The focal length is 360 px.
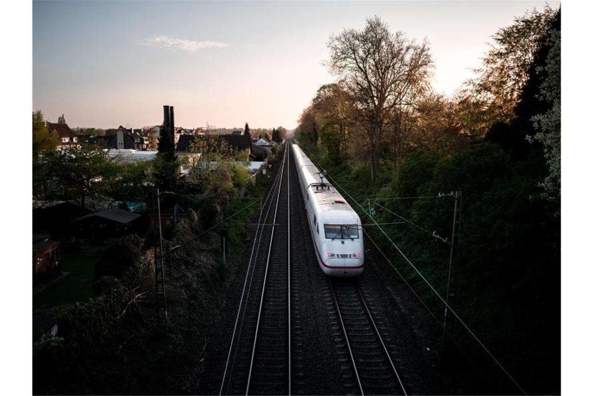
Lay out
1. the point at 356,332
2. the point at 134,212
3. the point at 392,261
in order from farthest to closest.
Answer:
the point at 134,212, the point at 392,261, the point at 356,332

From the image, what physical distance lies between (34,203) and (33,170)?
2.38 m

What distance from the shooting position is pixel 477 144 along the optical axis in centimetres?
1930

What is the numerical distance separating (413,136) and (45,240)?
26566mm

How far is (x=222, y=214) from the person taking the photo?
26125 mm

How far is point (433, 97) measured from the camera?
94.0 feet

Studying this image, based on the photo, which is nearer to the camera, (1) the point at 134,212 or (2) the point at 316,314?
(2) the point at 316,314

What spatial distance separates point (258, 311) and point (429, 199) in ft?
32.7

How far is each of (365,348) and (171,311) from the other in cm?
750

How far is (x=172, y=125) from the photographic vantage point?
39656 millimetres

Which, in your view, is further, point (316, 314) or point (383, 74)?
point (383, 74)

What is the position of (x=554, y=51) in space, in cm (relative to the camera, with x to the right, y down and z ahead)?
(717, -409, 992)

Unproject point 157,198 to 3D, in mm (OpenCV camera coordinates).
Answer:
(-4698, 9, 11992)

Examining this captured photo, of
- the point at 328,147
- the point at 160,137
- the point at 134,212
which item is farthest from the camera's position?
the point at 328,147

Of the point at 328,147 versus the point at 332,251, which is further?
the point at 328,147

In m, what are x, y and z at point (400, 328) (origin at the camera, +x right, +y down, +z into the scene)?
(3.83, 4.79, 13.12)

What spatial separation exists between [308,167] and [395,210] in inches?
691

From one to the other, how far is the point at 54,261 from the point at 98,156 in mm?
11757

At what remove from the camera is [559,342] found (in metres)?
9.85

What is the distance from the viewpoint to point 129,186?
94.5ft

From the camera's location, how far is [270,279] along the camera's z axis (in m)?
17.5

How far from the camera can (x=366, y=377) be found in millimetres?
10383

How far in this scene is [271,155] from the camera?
7044 centimetres
